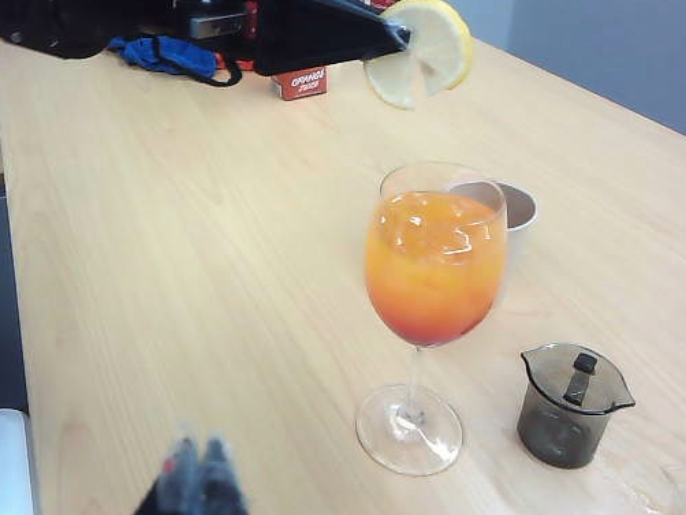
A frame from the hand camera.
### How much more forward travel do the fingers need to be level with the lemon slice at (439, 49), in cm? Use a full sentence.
The approach depth from the fingertips to the lemon slice at (439, 49) is about 25.9 cm.

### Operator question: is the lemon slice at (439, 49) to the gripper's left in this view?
no

